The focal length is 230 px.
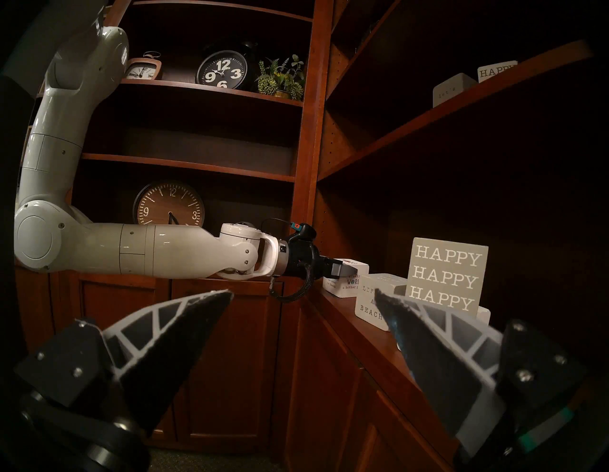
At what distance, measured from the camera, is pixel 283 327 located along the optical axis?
29.09 inches

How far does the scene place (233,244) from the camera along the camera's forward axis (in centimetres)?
41.1

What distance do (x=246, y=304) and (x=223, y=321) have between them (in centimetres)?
9.2

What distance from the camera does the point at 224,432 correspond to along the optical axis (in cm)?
73.0

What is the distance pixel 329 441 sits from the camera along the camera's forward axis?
366mm

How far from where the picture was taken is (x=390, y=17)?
0.341 meters

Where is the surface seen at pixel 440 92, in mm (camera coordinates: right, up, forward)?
(270, 271, 401)

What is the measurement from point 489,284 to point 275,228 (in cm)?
74.8

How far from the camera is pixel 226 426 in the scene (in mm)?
730

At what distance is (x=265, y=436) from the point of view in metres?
0.755

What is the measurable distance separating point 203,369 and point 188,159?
79.1 cm

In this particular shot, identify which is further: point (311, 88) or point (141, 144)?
point (141, 144)

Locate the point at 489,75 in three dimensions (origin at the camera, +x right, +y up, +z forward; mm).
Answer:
(313, 259, 307)

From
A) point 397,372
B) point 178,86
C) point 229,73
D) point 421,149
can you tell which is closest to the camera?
point 397,372

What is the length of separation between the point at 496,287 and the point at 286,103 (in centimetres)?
75.8

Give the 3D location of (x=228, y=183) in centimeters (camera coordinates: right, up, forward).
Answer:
(-26.4, 17.6, 82.5)

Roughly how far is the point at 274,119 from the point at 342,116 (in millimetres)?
266

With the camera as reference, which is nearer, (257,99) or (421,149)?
(421,149)

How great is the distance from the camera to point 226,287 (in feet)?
2.309

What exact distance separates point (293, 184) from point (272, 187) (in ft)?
0.378

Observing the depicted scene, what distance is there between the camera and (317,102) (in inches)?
27.63

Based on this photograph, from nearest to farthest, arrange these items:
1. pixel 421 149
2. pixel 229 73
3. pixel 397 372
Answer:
pixel 397 372
pixel 421 149
pixel 229 73
